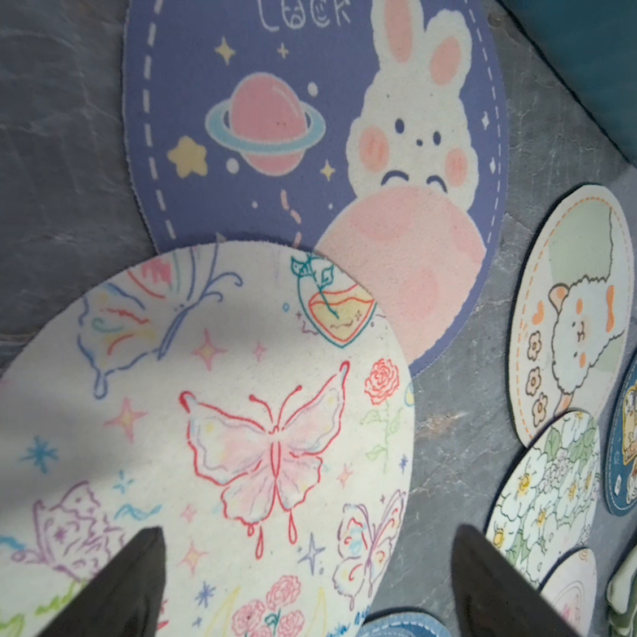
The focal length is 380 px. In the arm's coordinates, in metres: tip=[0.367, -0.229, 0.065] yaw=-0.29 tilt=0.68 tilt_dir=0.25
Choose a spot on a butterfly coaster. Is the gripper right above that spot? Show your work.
Butterfly coaster: at (191, 439)
Spot straight below the gripper: (223, 473)
Gap right in the image: about -0.011 m
Gap up in the image: about 0.015 m
Image right, in the arm's axes = (cos(yaw), sin(yaw)) = (cos(-0.29), sin(-0.29)) = (0.958, -0.286)
Image up, in the arm's axes = (-sin(yaw), cos(yaw)) = (0.286, 0.958)
Move = gap right * image right + gap up * image up = -0.011 * (0.958, -0.286) + 0.015 * (0.286, 0.958) = (-0.006, 0.018) m
New position = tip + move = (0.367, -0.229) + (-0.006, 0.018) = (0.361, -0.211) m
Length of the move = sqrt((-0.006)^2 + 0.018^2) = 0.019 m
Lined up (within 0.02 m)? 0.019 < 0.02, so yes
